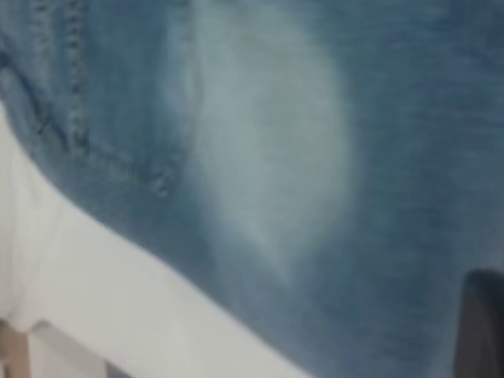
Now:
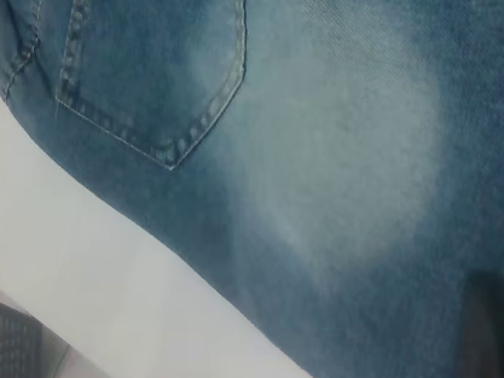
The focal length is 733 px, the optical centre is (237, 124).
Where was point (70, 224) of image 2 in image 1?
[104, 263]
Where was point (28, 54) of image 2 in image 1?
[44, 115]
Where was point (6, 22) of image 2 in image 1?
[21, 91]
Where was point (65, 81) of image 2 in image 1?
[75, 132]
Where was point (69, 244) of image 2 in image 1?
[107, 282]
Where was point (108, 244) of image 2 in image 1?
[136, 276]
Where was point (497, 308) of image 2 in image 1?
on the gripper
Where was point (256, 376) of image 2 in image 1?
out of view
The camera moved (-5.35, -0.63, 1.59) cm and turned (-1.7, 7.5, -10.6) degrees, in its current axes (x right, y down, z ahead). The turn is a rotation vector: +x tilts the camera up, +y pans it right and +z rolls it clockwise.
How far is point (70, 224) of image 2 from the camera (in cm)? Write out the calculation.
Match in image 1: (104, 263)
Lens distortion: small
With the camera's turn undone = (104, 263) rotated by (1.7, -7.5, 10.6) degrees = (-19, 209)
Shift in x = -19 - 70 = -89 px
Pixels from centre = -19 - 237 = -256 px
Depth = (focal length × move right - pixels from centre × move ahead) / shift = (733 × (-5.35) - (-256) × 1.59) / (-89) = (-3921.55 - (-407.04)) / (-89) = -3514.51 / (-89) = 39.5 cm
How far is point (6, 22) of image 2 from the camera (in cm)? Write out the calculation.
Match in image 1: (21, 91)
Lens distortion: small
With the camera's turn undone = (21, 91) rotated by (1.7, -7.5, 10.6) degrees = (-76, 17)
Shift in x = -76 - 6 = -82 px
Pixels from centre = -76 - 237 = -313 px
Depth = (focal length × move right - pixels from centre × move ahead) / shift = (733 × (-5.35) - (-313) × 1.59) / (-82) = (-3921.55 - (-497.67)) / (-82) = -3423.88 / (-82) = 41.8 cm
